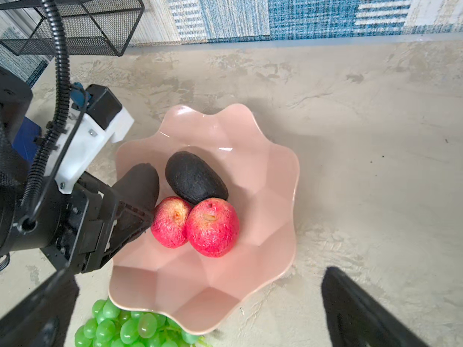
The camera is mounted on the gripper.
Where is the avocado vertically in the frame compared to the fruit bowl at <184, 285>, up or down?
up

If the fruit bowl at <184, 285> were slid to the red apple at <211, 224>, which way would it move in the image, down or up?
up

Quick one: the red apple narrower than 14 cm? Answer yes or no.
Yes.

